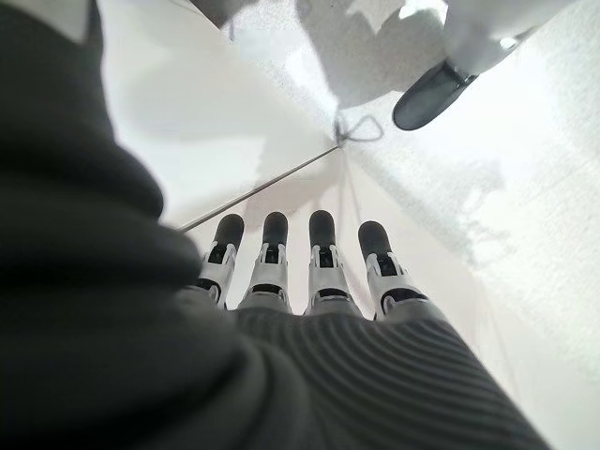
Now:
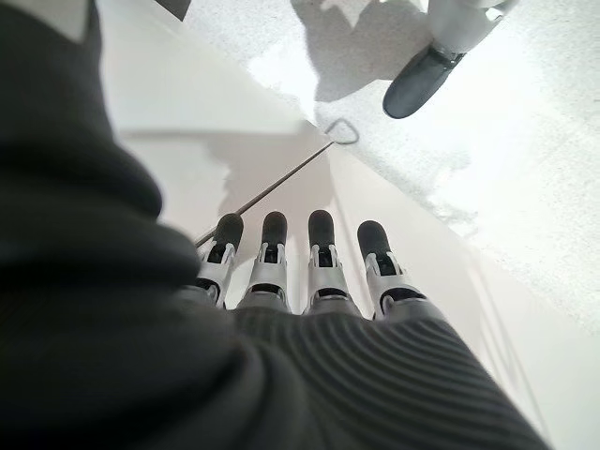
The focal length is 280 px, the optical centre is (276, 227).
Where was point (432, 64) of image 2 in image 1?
[446, 80]
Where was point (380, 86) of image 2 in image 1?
[391, 97]
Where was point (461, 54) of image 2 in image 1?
[474, 76]
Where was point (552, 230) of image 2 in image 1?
[550, 260]
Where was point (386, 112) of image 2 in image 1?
[395, 122]
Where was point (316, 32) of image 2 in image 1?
[333, 35]
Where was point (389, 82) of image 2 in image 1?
[401, 93]
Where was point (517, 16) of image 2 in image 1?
[537, 41]
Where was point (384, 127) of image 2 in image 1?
[392, 138]
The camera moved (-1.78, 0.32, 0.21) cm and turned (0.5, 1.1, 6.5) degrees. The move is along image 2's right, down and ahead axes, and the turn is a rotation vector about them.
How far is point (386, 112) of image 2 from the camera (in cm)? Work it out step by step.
In image 1: (395, 122)
Lens distortion: small
With the camera's turn undone = (395, 122) rotated by (-0.5, -1.1, -6.5) degrees = (376, 113)
Parallax in x = 376 - 386 = -10 px
Pixels from centre = 376 - 276 = 100 px
Depth = (focal length * move right - pixels from centre * move ahead) / parallax = (280 * (-1.78) - 100 * 0.21) / (-10) = (-498.4 - 21) / (-10) = -519.4 / (-10) = 51.9 cm
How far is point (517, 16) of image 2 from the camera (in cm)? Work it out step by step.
In image 1: (537, 41)
Lens distortion: too large to triangulate
Depth ≈ 41.6 cm
